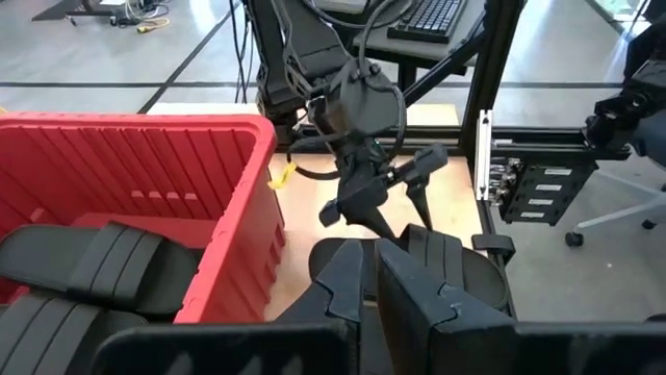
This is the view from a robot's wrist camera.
Along the camera's viewing axis, the surface at (579, 71) is 245 cm out.
Depth-wise, of the surface at (267, 85) and the surface at (101, 233), the nearer is the surface at (101, 233).
From where the picture was taken, the surface at (549, 46) is about 273 cm away.
Measured from the camera, the surface at (76, 251) is 43 cm away.
The camera sees the surface at (519, 234) at a depth of 146 cm.
The surface at (369, 296) is at a depth of 45 cm.
